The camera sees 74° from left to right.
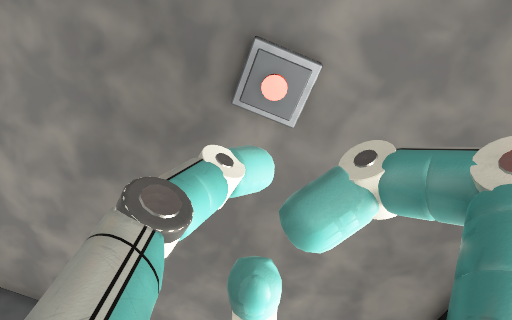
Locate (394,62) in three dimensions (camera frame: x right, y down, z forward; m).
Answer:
(0.104, -0.073, 0.257)

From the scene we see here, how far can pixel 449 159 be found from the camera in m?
0.08

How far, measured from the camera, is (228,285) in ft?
0.36

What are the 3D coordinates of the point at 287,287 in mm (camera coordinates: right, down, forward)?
(35, 140, 375)

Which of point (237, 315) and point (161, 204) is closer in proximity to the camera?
point (161, 204)

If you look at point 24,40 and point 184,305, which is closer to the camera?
point 24,40

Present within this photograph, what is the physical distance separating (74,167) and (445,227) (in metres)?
0.36

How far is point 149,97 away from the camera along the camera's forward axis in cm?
29.2

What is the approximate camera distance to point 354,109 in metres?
0.28

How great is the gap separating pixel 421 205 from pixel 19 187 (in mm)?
394

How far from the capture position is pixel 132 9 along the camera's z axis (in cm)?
26.1

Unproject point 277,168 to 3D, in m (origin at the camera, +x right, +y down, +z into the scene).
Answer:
(0.019, 0.008, 0.309)

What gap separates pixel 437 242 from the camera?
1.070 feet

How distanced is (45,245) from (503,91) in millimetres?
469

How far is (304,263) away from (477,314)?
12.47 inches

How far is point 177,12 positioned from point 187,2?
11 millimetres

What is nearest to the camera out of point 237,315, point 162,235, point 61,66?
point 162,235

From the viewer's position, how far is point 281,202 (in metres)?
0.33

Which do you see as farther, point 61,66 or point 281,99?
point 61,66

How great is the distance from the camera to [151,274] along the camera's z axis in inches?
2.68

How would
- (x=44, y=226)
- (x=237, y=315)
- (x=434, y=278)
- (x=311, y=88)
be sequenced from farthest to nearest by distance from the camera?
(x=44, y=226), (x=434, y=278), (x=311, y=88), (x=237, y=315)

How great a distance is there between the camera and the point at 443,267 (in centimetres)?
33.9
